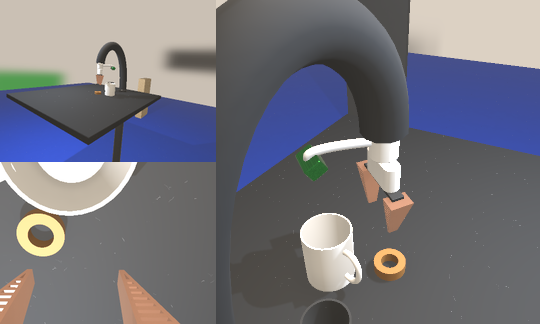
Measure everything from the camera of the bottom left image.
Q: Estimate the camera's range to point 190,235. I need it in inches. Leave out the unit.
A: 10.8
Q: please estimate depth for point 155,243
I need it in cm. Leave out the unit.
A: 27.3
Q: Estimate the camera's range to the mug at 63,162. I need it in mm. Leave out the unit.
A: 200
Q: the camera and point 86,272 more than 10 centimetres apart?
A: yes
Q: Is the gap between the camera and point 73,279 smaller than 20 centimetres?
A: no
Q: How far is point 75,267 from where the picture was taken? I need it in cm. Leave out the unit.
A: 27.2
